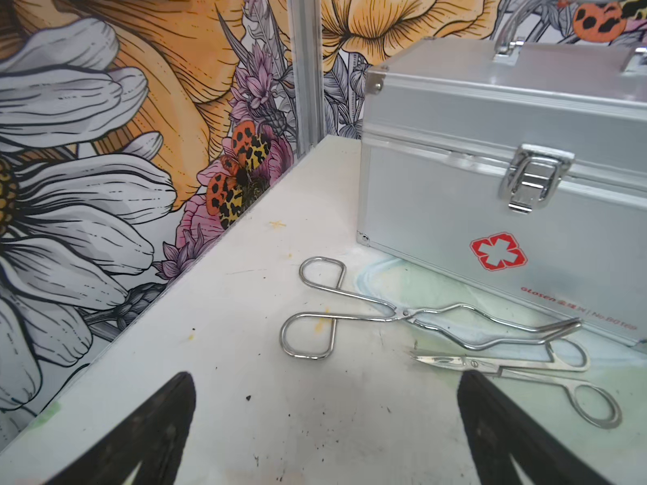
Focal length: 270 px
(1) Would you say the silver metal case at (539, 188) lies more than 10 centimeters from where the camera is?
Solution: yep
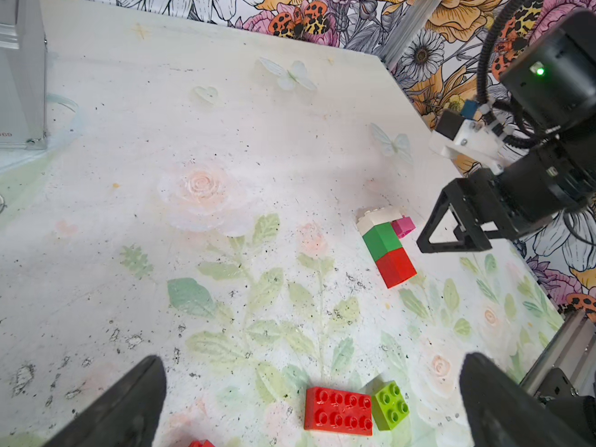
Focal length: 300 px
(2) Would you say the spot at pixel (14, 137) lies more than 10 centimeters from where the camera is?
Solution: yep
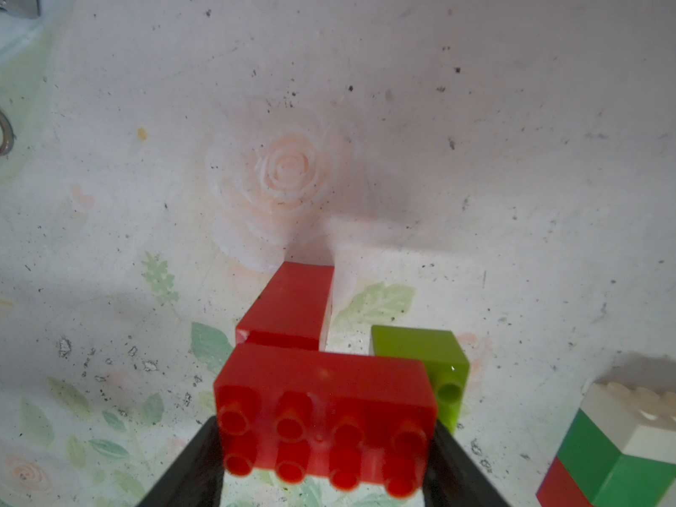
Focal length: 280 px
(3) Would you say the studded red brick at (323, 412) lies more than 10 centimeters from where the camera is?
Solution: nope
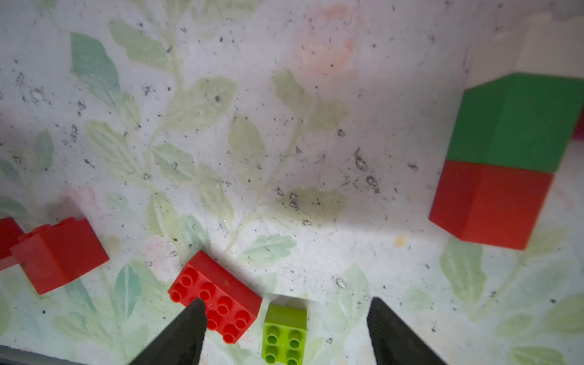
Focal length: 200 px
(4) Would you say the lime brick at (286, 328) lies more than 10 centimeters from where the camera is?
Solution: yep
